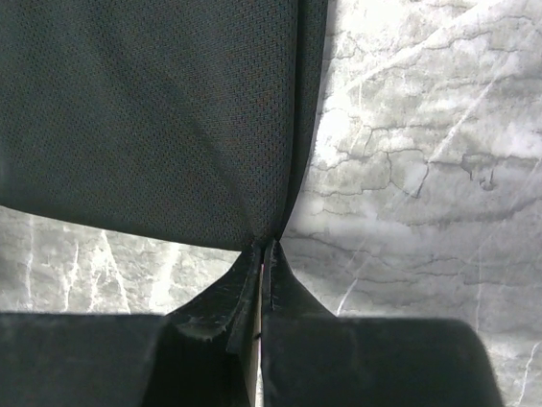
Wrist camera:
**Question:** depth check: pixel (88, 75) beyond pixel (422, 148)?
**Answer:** Yes.

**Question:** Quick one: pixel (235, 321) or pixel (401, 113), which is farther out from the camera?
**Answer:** pixel (401, 113)

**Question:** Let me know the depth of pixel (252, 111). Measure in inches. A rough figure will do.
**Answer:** 5

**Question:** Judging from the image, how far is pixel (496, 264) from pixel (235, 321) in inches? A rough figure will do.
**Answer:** 4

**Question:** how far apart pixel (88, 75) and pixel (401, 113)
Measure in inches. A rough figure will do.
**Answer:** 4

